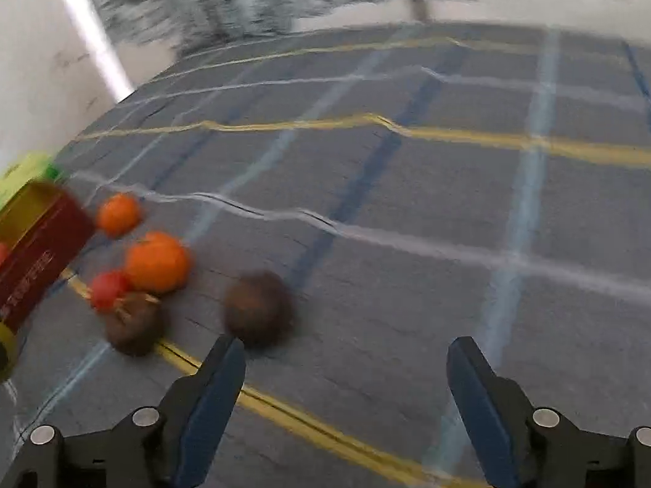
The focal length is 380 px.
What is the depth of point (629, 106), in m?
0.25
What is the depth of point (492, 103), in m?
0.29
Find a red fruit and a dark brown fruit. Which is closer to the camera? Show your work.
Red fruit: at (108, 287), depth ≈ 19.9 cm
Dark brown fruit: at (258, 309), depth ≈ 16.4 cm
Comparison: 16.4 < 19.9
Closer: dark brown fruit
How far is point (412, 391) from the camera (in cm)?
14.3
